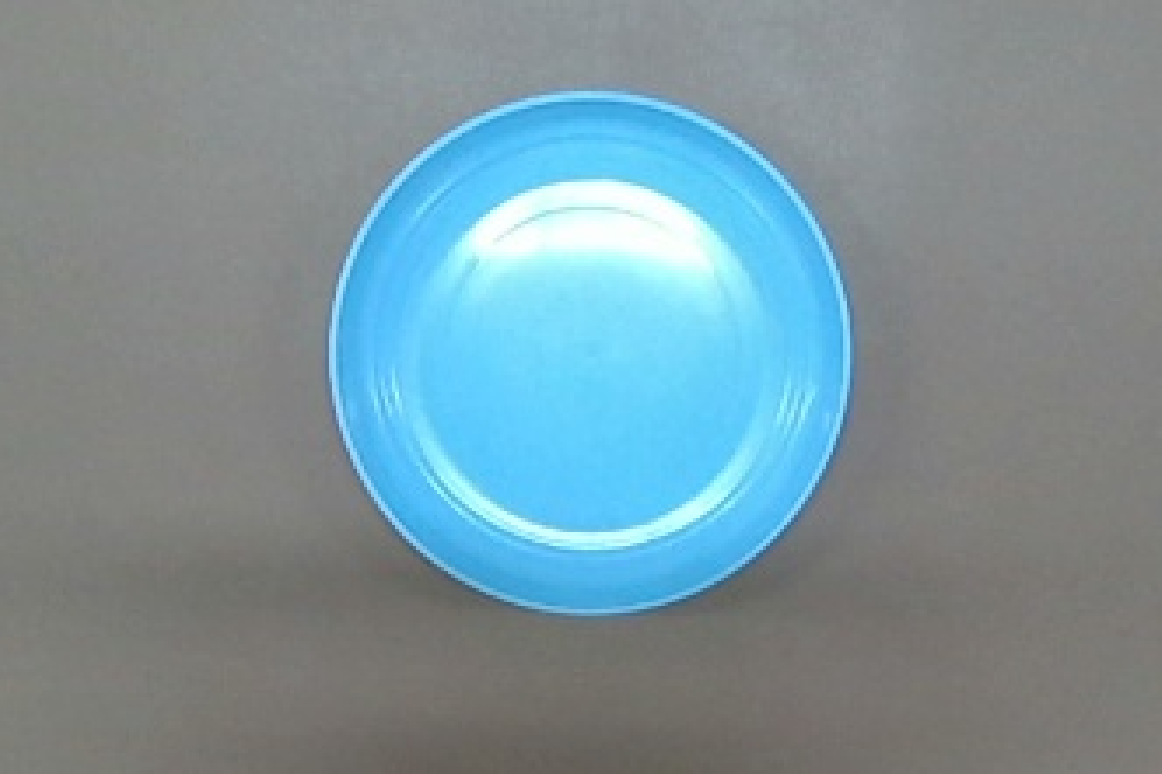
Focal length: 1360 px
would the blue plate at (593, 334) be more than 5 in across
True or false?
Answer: True
